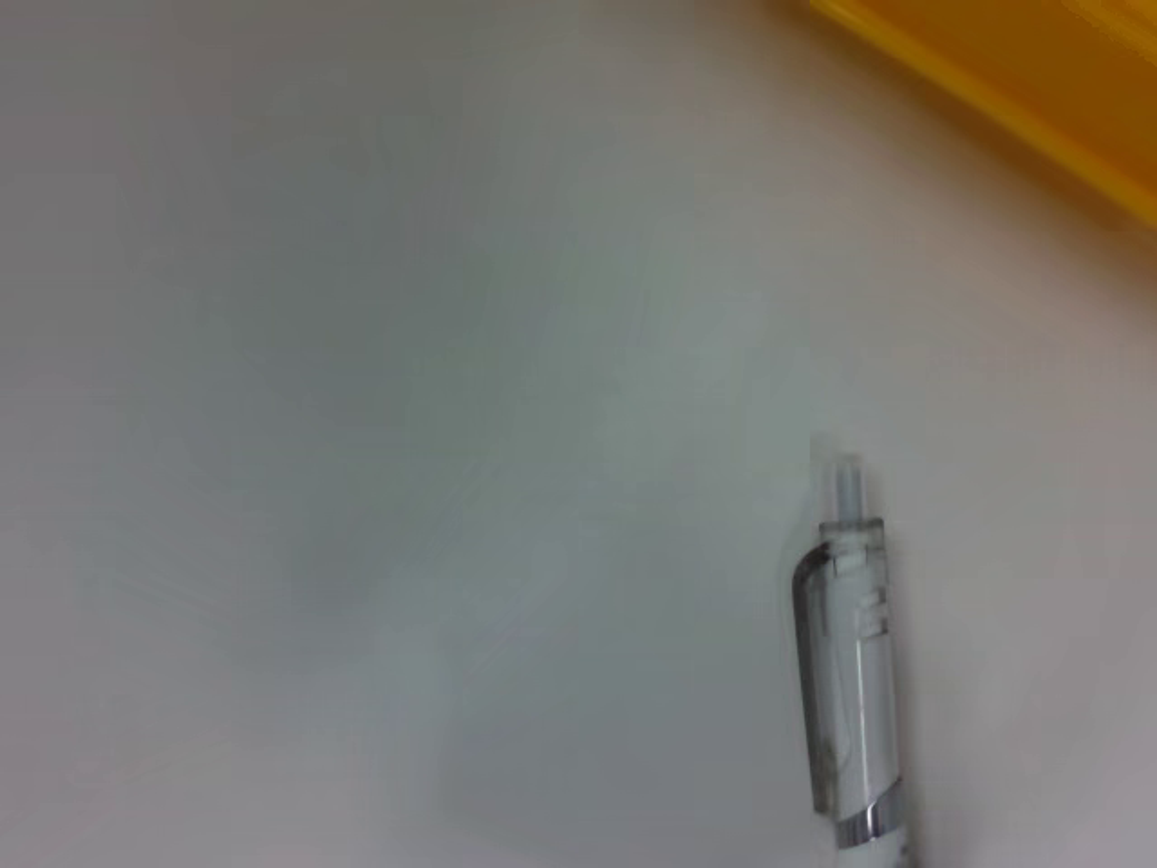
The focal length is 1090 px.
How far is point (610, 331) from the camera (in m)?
0.198
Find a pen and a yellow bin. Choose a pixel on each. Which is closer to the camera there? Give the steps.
Pen: at (841, 577), depth ≈ 18.7 cm
Yellow bin: at (1062, 71), depth ≈ 15.0 cm
Comparison: 15.0 < 18.7
Answer: yellow bin
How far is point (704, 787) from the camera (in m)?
0.190
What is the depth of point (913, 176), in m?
0.199
